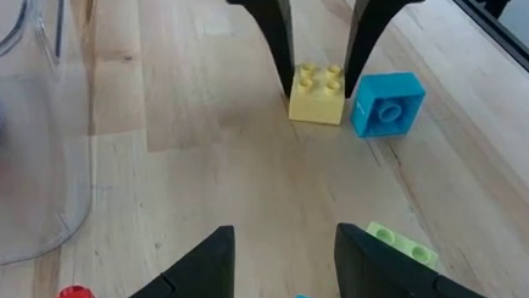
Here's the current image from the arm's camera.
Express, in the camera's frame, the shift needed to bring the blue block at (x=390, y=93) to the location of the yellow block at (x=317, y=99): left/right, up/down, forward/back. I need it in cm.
3.8 cm left, 0.0 cm down and 1.7 cm forward.
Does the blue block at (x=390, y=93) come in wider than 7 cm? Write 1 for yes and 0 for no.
0
